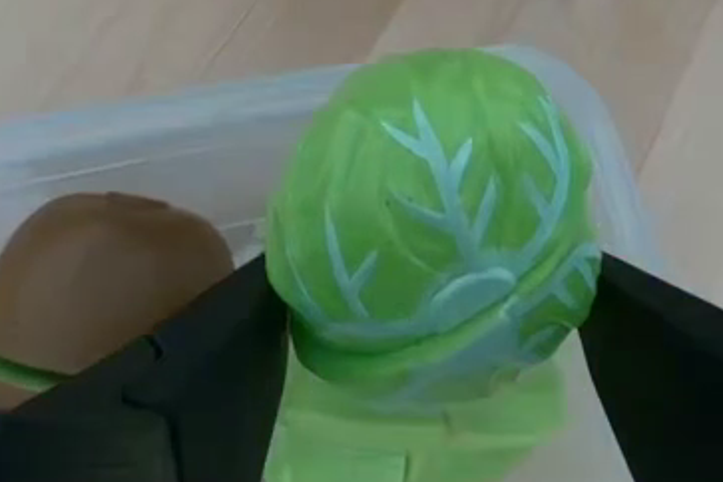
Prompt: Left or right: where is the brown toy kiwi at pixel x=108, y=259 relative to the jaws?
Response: Confirmed: left.

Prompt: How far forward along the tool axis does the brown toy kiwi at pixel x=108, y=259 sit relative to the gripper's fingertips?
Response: About 0.7 cm, forward only.

